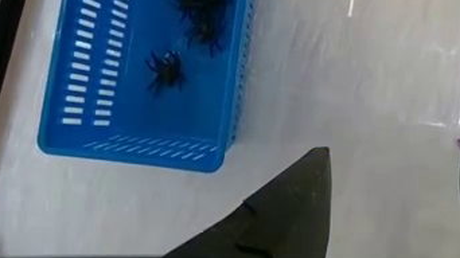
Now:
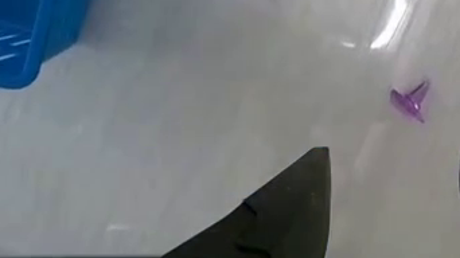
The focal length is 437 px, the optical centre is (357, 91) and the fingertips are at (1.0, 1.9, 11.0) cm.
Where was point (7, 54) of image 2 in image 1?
[200, 154]
